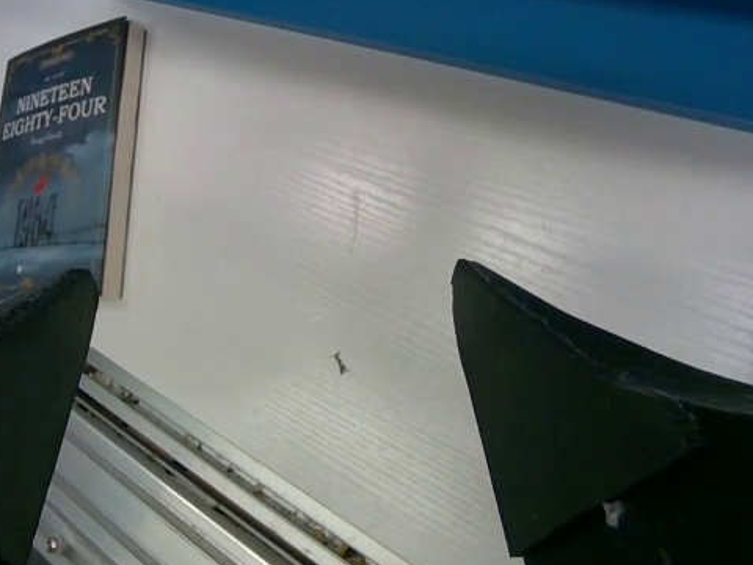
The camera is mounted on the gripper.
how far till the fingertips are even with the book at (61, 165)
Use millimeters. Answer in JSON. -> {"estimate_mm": 232}
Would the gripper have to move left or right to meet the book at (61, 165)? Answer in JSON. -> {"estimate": "left"}
